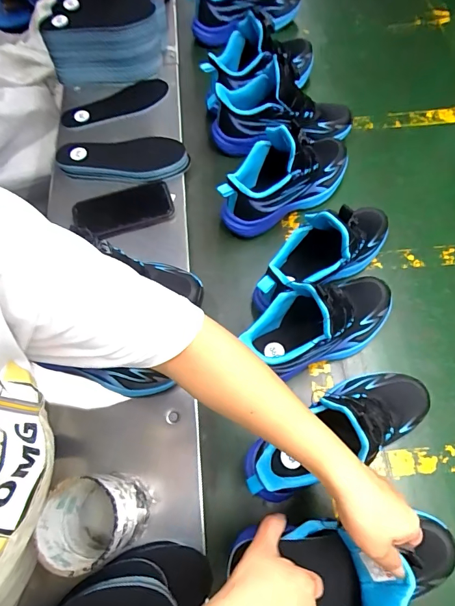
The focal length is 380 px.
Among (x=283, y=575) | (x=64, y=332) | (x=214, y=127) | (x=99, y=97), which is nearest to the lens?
(x=64, y=332)

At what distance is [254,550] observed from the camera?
321 millimetres

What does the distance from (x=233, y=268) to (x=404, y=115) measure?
0.464 m

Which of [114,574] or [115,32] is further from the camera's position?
[115,32]

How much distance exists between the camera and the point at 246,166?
586 millimetres

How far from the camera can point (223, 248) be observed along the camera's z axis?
0.652 m

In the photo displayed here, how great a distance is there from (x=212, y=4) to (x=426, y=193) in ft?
1.871

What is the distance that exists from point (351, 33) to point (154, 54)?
431 millimetres

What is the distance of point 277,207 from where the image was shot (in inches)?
23.84

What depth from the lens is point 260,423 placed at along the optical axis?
1.037 feet

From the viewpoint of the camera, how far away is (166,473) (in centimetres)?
64.3

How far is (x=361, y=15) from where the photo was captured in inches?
33.00

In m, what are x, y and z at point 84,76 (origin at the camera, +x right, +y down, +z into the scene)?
(-0.277, -0.440, 0.743)

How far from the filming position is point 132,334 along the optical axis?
28.6 centimetres

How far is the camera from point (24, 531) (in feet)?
0.829

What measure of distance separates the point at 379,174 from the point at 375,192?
0.153 feet

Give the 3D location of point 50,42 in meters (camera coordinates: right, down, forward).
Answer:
(-0.318, -0.469, 0.689)

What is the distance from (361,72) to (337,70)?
0.179 feet

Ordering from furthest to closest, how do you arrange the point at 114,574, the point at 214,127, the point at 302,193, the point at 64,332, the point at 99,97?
1. the point at 99,97
2. the point at 214,127
3. the point at 302,193
4. the point at 114,574
5. the point at 64,332

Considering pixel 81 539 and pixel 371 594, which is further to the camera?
pixel 81 539

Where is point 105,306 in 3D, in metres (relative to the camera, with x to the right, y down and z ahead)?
(-0.089, 0.003, 0.279)

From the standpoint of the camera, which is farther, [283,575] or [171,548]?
[171,548]

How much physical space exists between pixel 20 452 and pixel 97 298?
11.2 cm
